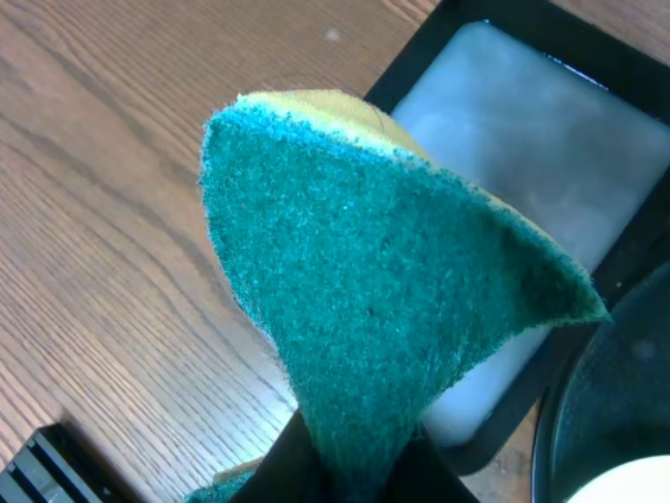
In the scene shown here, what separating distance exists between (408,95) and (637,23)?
0.167 meters

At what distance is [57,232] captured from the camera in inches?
14.17

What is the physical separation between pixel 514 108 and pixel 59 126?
355 mm

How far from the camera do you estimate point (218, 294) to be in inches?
12.83

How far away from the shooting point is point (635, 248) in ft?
0.853

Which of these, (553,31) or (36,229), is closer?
(553,31)

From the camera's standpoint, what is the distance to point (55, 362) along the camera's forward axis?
341mm

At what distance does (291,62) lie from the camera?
34.9 cm

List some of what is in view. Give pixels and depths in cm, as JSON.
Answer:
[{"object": "small tray", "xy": [561, 140], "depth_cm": 29.5}, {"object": "sponge", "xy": [380, 280], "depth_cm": 6.3}]

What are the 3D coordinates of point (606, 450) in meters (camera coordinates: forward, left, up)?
(0.259, -0.161, -0.118)

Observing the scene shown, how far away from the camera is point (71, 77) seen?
0.384 metres

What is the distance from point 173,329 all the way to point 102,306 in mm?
60

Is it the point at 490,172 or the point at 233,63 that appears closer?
the point at 490,172

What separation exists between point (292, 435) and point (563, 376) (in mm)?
249

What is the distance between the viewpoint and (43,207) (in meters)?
0.366

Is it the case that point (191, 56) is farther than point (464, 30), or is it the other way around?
point (191, 56)

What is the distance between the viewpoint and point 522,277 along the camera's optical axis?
0.063 meters

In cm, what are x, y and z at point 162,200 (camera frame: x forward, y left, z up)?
(34.8, 13.0, 3.8)
